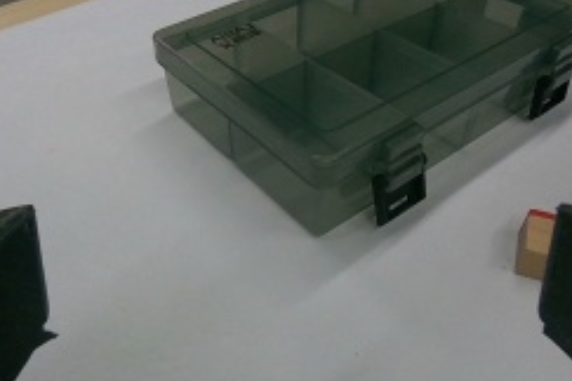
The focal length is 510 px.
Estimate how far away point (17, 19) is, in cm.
43.6
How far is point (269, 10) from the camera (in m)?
0.298
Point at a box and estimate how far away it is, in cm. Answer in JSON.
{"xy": [363, 102], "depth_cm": 22.3}
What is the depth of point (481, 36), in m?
0.267
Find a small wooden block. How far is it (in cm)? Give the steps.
Pixel: (537, 226)
Endpoints: (527, 277), (540, 210)
Span in the image = √((540 - 527)² + (277 - 210)²) = 68 px
Physical span ≈ 2.8 cm
Distance = focal length · physical span / span in the image = 510 · 2.8 / 68 = 21.0 cm
